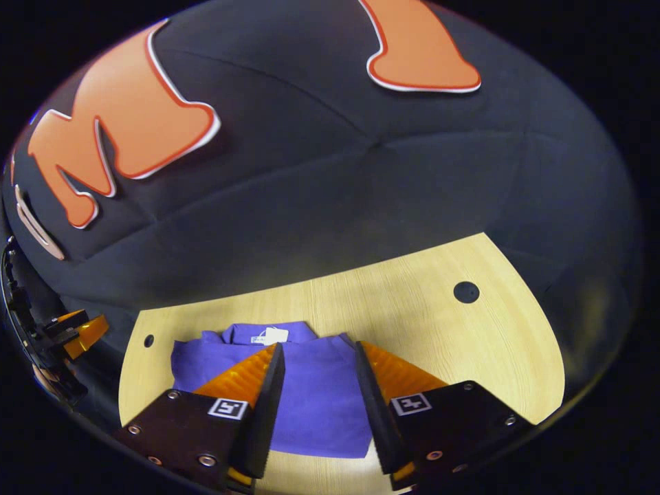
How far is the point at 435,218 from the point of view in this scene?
37.4 cm

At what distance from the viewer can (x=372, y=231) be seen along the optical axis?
370 millimetres

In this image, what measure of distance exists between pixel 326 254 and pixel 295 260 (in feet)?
0.199

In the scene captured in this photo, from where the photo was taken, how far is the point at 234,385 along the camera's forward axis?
8.2cm

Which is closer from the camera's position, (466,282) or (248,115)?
(248,115)

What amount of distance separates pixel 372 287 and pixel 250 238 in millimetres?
268

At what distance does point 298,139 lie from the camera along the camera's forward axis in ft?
0.673

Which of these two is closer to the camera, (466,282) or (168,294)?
(466,282)

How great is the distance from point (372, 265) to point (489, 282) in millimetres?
272

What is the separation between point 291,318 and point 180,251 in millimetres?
265

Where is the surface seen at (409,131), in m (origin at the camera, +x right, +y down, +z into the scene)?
(0.095, -0.153, 0.214)

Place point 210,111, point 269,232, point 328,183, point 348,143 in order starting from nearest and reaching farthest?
point 210,111 < point 348,143 < point 328,183 < point 269,232

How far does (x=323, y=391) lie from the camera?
284 mm

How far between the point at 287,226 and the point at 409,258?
0.299m

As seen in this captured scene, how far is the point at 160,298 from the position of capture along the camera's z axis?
454 millimetres

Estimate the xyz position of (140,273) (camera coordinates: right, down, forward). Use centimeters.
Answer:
(-40.7, 6.2, 34.5)

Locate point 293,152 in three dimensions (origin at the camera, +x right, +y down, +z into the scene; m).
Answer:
(-0.038, -0.117, 0.218)

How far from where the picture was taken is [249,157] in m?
0.209

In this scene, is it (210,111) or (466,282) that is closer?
(210,111)

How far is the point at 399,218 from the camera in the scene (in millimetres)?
354

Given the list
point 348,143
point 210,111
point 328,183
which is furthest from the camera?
point 328,183

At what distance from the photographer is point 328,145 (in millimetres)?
218

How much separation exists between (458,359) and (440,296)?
14.7 centimetres
